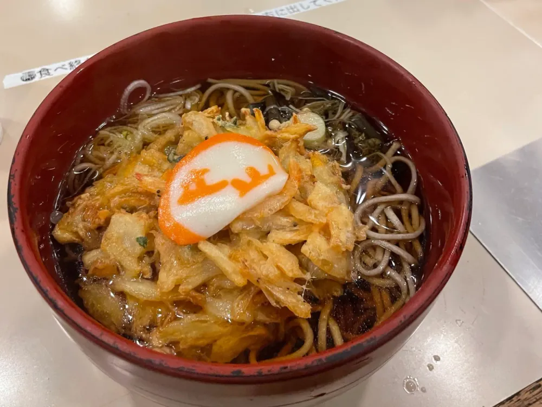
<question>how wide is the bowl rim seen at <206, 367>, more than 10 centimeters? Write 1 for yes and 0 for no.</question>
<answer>1</answer>
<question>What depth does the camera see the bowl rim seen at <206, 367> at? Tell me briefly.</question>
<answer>The bowl rim seen at <206, 367> has a depth from the camera of 9.4 inches.</answer>
